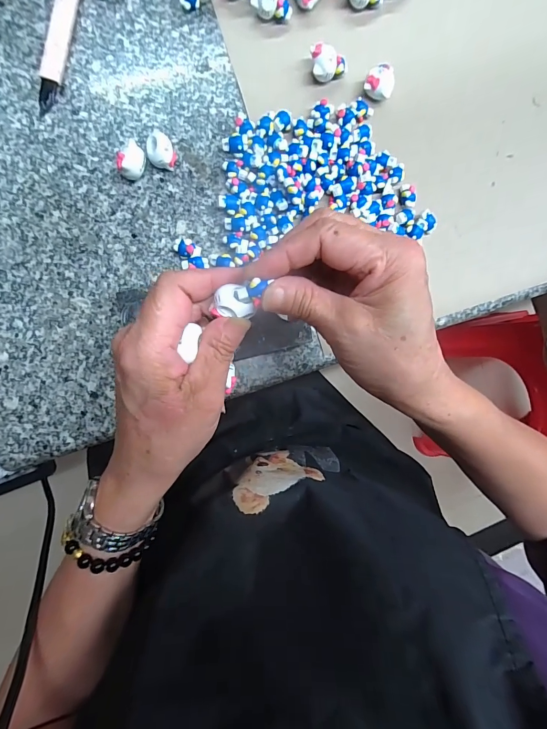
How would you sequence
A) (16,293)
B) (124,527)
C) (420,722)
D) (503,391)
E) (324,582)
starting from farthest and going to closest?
(503,391)
(16,293)
(124,527)
(324,582)
(420,722)

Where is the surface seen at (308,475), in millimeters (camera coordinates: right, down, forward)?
(25, 81, 255)

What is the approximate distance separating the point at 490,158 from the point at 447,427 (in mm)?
310

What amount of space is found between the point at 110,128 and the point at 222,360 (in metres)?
0.248

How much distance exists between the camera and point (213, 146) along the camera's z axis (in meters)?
0.311

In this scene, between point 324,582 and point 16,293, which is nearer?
point 324,582

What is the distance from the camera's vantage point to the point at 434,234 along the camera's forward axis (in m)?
0.338

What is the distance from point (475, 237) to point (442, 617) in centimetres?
32.2

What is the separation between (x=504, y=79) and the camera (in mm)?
352

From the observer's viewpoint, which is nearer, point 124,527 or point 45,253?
point 124,527

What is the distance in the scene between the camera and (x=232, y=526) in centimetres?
22.5

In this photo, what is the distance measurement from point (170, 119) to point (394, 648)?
398 mm

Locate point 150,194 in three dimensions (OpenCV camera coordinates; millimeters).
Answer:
(-106, -147, 303)

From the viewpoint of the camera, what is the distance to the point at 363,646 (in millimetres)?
156

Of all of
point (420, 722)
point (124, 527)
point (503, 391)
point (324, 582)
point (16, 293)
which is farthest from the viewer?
point (503, 391)

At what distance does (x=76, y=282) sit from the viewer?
0.957 ft

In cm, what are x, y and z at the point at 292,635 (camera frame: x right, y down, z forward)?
(0.9, 12.9, 16.7)

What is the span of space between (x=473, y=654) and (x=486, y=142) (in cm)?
42.0

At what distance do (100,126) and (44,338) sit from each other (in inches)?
7.31

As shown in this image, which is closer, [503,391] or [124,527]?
[124,527]

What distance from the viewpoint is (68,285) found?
291mm

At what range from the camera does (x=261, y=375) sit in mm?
312

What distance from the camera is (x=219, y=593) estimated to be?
0.196m
